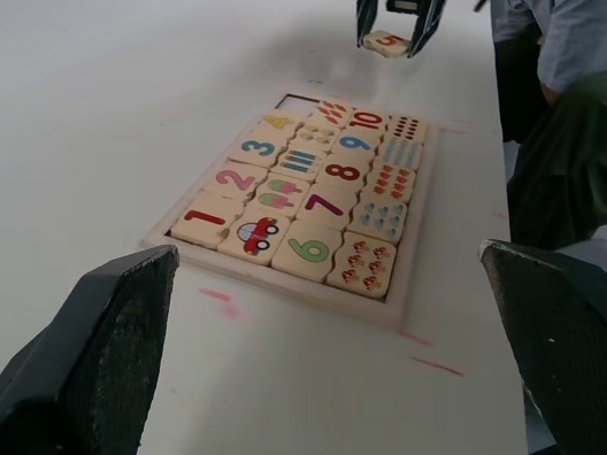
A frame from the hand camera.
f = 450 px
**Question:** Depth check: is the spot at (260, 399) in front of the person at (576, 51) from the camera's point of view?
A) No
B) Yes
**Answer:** B

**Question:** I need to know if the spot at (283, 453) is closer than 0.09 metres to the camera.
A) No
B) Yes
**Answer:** A

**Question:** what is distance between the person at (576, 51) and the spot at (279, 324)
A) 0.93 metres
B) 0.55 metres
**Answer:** A

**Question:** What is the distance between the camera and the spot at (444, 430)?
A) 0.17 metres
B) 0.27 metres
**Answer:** A

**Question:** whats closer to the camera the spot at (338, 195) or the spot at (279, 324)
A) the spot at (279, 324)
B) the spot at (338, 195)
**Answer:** A

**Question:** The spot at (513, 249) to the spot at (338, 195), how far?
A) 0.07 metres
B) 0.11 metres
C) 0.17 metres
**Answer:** C

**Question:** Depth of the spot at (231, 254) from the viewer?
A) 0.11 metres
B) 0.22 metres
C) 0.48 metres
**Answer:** B

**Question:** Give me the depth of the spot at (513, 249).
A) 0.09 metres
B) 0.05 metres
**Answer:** A

